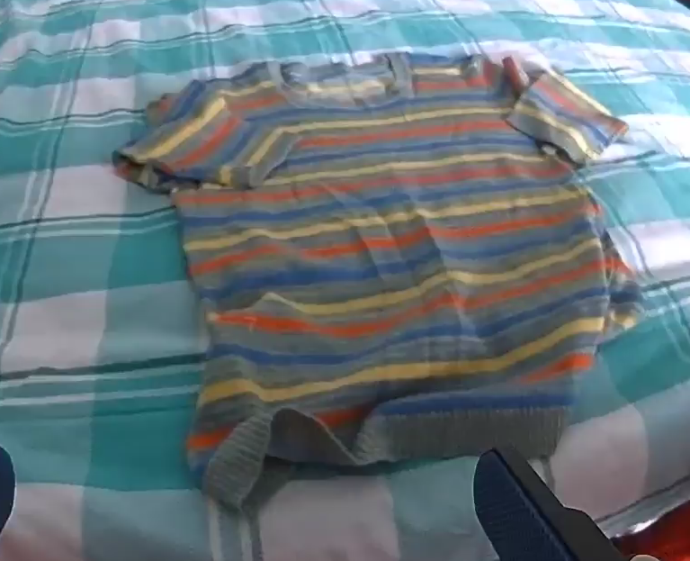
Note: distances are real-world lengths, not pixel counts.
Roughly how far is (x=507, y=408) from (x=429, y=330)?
2.99 inches

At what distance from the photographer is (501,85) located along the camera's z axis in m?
0.62

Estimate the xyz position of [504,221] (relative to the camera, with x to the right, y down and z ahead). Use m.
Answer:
(0.138, -0.049, 0.461)

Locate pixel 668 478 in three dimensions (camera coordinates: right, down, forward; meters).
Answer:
(0.234, 0.133, 0.324)

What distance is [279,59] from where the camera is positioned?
0.64 m

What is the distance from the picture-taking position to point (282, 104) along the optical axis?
57.7cm

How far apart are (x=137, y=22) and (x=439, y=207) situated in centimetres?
54.7

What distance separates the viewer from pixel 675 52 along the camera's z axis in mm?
737

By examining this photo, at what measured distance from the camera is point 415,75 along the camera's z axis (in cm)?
62.5

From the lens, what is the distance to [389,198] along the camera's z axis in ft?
1.56

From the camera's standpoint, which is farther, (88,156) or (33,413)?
(88,156)

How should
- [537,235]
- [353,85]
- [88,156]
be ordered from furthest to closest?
[353,85] > [88,156] > [537,235]

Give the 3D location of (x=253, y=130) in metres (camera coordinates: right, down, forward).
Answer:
(-0.090, -0.153, 0.543)

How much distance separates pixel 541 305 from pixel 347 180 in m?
0.21

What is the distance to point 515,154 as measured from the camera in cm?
53.5

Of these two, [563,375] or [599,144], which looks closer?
[563,375]

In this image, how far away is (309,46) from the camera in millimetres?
661

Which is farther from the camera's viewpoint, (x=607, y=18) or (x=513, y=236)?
(x=607, y=18)

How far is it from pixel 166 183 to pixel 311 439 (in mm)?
299

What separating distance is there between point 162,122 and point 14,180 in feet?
0.54

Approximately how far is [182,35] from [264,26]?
11.4 centimetres

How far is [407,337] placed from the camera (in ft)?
1.18

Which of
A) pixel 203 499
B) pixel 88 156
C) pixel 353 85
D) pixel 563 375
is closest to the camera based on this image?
pixel 203 499
